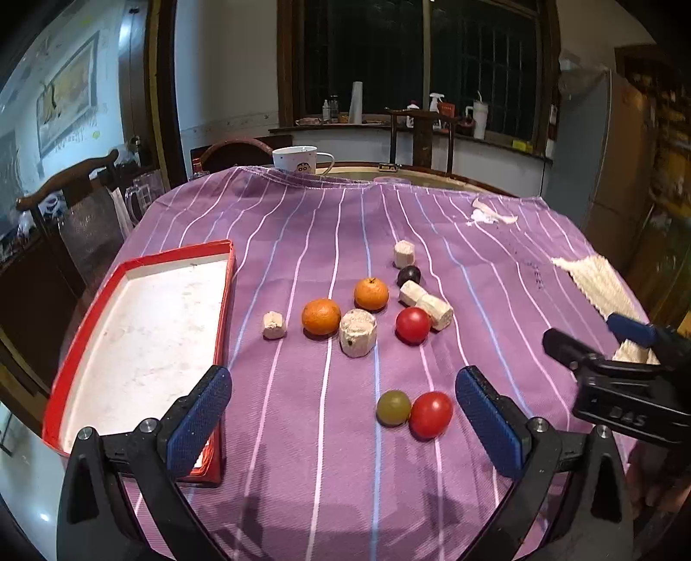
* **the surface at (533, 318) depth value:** 255 millimeters
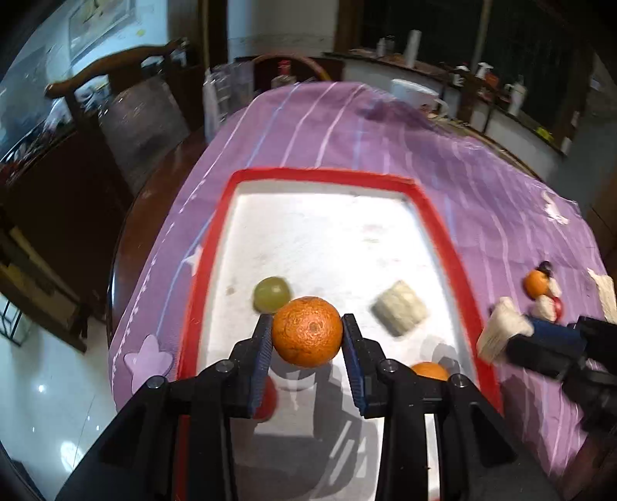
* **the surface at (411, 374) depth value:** 70 millimeters
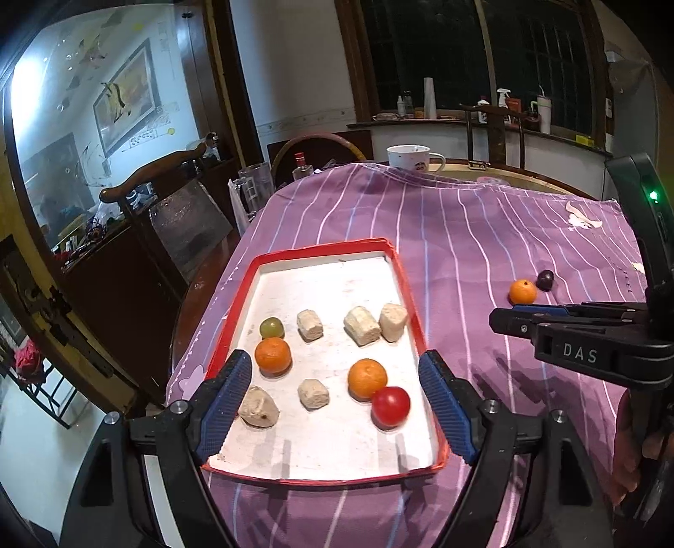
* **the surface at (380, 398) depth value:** 179 millimeters
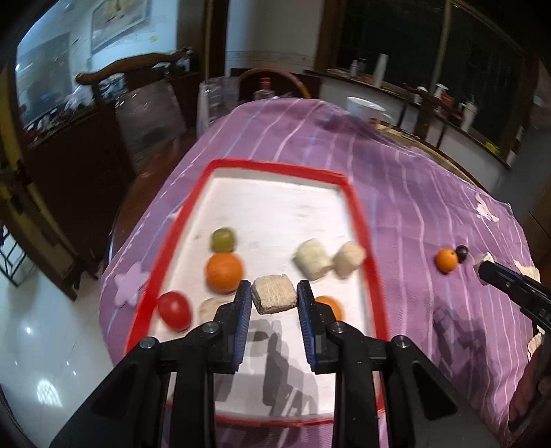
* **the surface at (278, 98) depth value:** 397 millimeters
